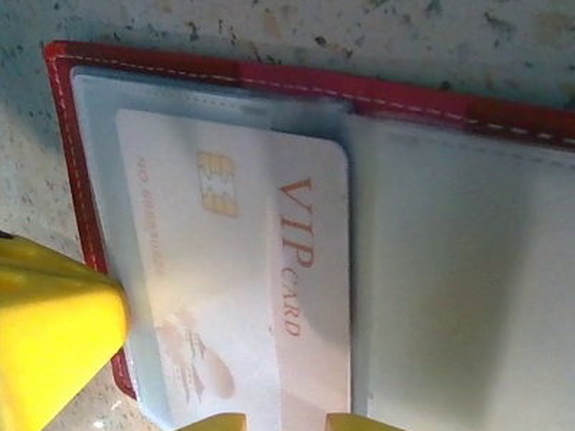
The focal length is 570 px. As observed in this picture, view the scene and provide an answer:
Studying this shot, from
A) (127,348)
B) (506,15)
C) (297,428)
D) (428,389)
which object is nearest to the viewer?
(506,15)

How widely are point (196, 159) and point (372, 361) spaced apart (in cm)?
4.9

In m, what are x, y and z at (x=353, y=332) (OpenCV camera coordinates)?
(0.011, 0.020, 0.097)

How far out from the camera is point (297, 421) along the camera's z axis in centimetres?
11.5

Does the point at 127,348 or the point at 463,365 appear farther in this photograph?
the point at 127,348

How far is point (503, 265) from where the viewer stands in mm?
79

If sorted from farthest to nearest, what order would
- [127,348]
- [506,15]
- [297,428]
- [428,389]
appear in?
1. [127,348]
2. [297,428]
3. [428,389]
4. [506,15]

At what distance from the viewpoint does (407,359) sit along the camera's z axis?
93 mm

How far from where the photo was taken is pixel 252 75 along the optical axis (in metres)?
0.10

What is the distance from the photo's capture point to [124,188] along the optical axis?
0.412 ft

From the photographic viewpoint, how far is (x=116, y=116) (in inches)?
4.69

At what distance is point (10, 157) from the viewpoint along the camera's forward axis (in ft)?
0.59

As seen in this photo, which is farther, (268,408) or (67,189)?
(67,189)

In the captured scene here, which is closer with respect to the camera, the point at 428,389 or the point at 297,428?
the point at 428,389

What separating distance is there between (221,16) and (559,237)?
0.07 meters

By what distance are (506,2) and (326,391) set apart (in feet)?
0.24

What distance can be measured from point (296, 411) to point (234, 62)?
0.228 ft

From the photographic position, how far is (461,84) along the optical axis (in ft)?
0.25

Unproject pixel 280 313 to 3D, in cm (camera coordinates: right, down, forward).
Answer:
(-0.1, 1.8, 10.6)

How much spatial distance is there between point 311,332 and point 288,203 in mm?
25

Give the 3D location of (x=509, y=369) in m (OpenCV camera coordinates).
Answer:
(0.033, 0.023, 0.083)

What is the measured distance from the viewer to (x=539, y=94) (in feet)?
0.23

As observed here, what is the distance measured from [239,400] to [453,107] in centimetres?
8.1
